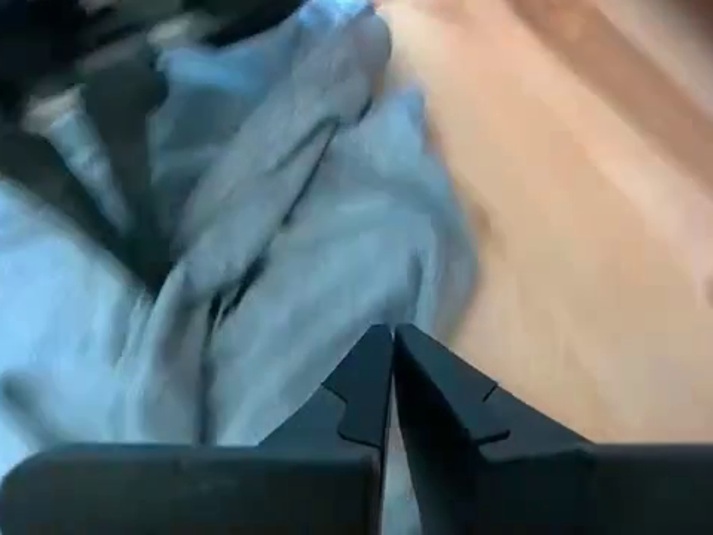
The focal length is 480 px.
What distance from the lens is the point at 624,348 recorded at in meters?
0.157

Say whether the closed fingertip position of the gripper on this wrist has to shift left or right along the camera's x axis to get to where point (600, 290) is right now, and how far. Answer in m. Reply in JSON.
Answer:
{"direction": "right", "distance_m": 0.074}

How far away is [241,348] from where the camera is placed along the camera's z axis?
0.564 ft

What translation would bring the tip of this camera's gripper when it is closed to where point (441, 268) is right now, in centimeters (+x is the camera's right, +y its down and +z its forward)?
(1.9, -1.9, 6.2)

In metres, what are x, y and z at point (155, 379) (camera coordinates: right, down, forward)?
(-0.069, 0.039, 0.165)

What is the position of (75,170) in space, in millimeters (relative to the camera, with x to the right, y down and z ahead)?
(-92, -32, 156)

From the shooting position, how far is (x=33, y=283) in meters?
0.211

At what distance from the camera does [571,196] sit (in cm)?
18.6

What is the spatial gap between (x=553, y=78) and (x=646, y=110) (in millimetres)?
41

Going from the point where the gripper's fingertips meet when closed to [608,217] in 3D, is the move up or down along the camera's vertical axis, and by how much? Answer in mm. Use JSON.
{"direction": "up", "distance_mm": 37}

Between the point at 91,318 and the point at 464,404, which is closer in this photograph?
the point at 464,404

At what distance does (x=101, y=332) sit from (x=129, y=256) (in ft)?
0.125

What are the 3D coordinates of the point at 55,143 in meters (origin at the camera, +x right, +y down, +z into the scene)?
(-0.093, -0.039, 0.149)

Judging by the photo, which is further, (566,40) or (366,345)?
(566,40)

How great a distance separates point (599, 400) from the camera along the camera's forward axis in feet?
0.498

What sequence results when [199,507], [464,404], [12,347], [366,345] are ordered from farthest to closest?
[12,347] > [366,345] > [464,404] > [199,507]

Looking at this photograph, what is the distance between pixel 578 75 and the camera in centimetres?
21.1

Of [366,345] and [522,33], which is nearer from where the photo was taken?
[366,345]

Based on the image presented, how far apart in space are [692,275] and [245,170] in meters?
0.168

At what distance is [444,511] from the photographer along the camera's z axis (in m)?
0.070

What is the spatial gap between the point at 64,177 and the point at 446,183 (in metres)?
0.132

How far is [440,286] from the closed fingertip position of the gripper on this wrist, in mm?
64

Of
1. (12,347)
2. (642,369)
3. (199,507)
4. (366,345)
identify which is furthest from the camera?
(12,347)

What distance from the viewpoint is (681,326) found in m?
0.157

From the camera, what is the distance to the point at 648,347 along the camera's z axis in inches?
6.14

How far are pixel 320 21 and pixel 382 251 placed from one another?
0.111m
